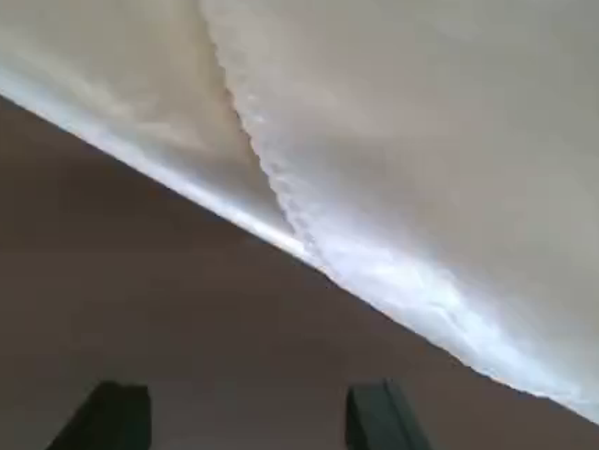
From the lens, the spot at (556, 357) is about 0.220 m away.
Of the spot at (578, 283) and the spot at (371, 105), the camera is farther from the spot at (578, 283).
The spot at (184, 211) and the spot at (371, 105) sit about 0.074 m from each other.
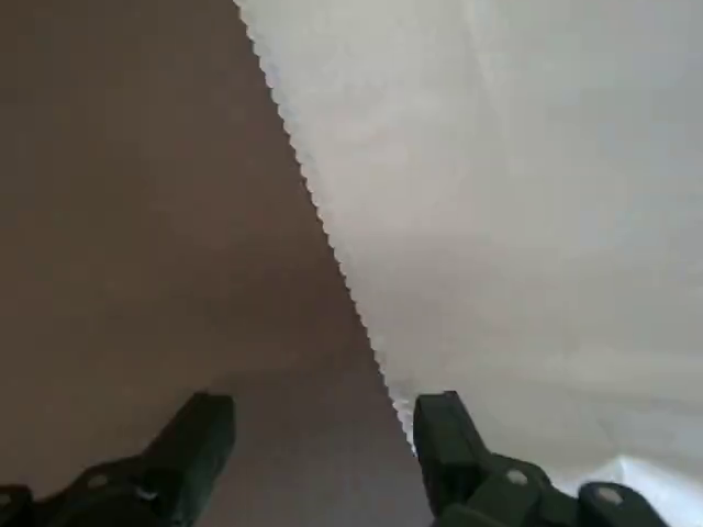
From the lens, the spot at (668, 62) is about 0.178 m away.
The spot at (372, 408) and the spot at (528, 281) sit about 0.094 m from each other.
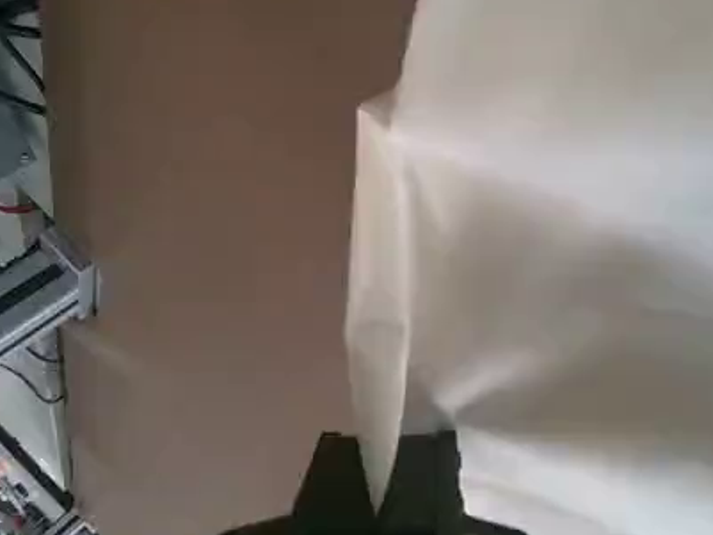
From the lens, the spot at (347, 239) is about 0.243 m away.
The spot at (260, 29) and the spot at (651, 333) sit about 0.143 m from each other.
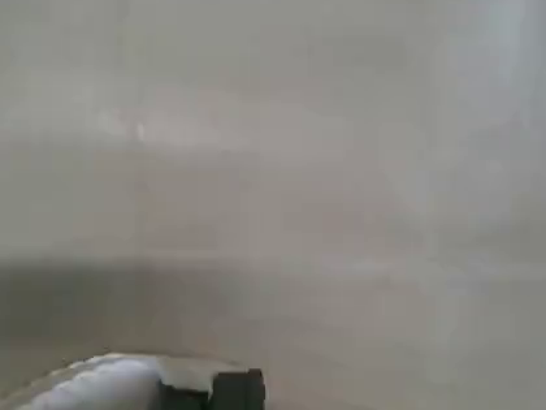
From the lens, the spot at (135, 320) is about 0.175 m away.
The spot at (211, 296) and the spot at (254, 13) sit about 0.104 m from each other.
